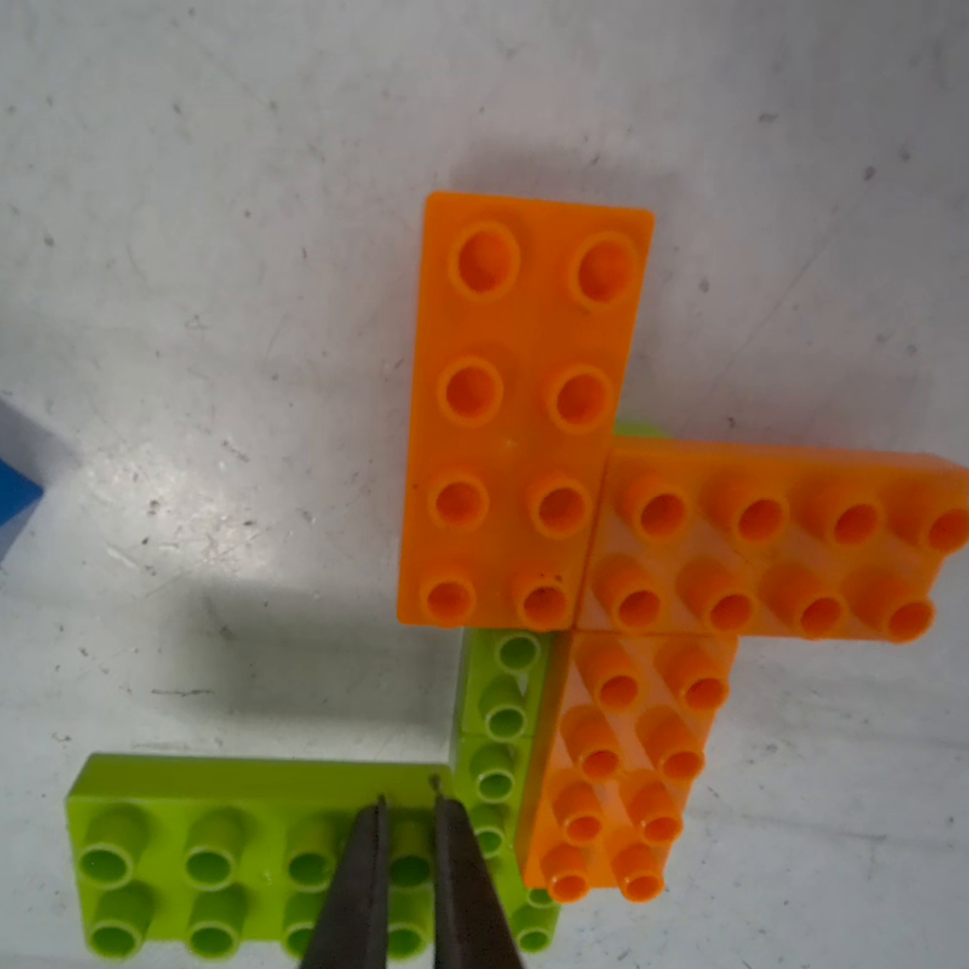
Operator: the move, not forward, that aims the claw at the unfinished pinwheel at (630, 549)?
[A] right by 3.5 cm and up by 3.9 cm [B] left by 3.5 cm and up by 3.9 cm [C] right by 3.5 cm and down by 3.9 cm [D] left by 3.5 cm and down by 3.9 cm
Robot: A
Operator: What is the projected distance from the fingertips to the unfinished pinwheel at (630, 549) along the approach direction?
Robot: 2.1 cm
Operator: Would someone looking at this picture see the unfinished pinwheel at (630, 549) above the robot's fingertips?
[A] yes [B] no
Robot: A
